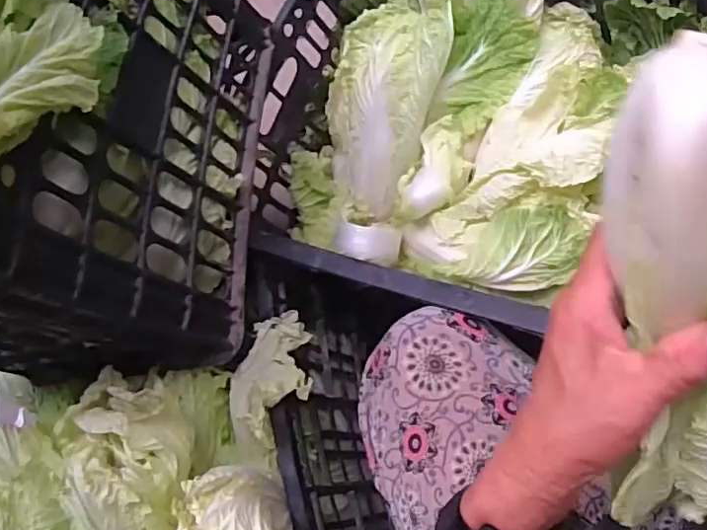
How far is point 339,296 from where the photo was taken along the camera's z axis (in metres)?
0.680

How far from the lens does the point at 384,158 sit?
0.606 meters

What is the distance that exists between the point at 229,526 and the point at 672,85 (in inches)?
15.09

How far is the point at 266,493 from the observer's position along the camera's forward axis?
457 mm

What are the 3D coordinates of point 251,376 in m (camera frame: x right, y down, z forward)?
(-0.094, 0.093, 0.521)

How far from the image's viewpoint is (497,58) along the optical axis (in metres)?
0.542

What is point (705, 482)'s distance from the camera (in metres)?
0.237

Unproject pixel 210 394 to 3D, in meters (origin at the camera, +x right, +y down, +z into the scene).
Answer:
(-0.133, 0.108, 0.521)

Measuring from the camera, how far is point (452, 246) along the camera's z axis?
53.1 cm

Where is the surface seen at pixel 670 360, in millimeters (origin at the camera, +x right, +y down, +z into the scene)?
(117, 37, 204)

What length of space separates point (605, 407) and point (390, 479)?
0.222 metres

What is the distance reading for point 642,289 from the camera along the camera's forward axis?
0.672 ft

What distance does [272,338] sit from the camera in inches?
20.63

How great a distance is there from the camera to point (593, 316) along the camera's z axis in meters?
0.228
